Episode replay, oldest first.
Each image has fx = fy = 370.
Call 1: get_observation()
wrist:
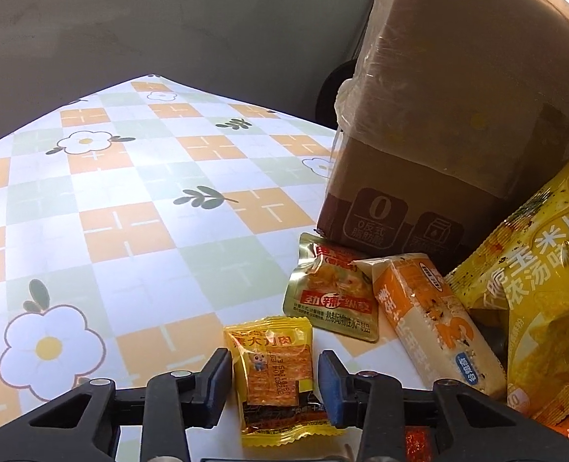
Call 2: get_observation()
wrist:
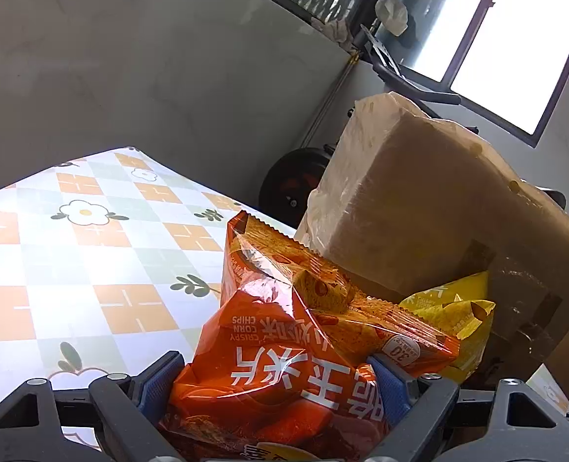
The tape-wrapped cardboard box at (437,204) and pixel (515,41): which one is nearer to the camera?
the tape-wrapped cardboard box at (437,204)
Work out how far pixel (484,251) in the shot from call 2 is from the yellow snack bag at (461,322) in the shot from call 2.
6.4cm
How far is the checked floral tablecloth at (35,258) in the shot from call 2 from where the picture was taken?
24.4cm
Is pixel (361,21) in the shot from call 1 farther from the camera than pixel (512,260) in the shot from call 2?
yes
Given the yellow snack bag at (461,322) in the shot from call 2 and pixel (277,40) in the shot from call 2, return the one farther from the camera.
pixel (277,40) in the shot from call 2
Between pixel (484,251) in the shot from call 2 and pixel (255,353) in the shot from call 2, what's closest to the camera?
pixel (255,353) in the shot from call 2
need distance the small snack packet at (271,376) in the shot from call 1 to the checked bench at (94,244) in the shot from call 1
14.0cm
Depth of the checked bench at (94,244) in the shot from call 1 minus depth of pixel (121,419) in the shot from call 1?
11.9cm
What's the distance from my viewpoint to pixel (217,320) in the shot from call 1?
18.2cm
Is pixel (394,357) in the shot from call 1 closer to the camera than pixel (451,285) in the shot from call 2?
yes
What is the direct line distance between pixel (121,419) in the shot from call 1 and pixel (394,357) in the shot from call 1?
15.0cm
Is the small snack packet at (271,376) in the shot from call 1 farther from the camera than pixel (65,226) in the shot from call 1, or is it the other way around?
pixel (65,226) in the shot from call 1
